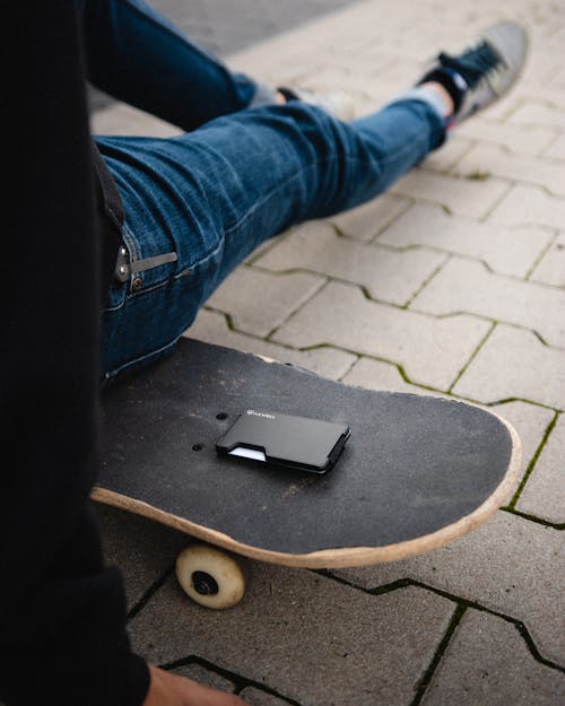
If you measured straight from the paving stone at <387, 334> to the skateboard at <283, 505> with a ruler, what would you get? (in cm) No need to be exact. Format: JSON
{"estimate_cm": 35}
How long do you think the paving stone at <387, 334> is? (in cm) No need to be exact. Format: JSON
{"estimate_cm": 18}
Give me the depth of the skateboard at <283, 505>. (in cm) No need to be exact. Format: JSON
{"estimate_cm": 91}
